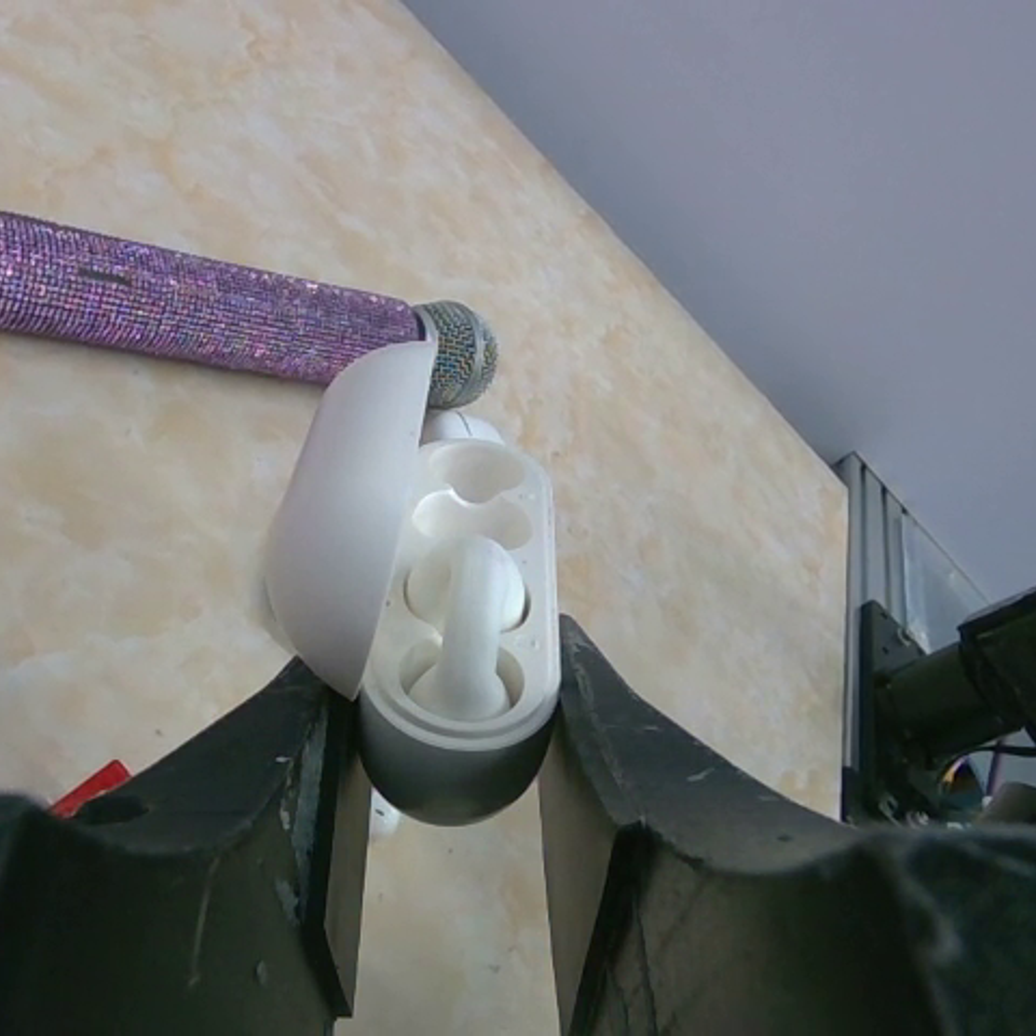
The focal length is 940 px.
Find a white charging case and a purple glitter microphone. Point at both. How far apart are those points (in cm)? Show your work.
White charging case: pixel (387, 497), depth ≈ 10.9 cm
Purple glitter microphone: pixel (44, 279), depth ≈ 30.2 cm
Offset across the image ≈ 14.6 cm
Depth offset = 30.2 - 10.9 = 19.3 cm
Distance = sqrt(offset across the image^2 + depth offset^2) = sqrt(14.6^2 + 19.3^2) = 24.2 cm
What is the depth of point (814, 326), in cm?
80.2
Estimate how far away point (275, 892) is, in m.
0.08
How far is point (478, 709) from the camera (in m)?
0.11
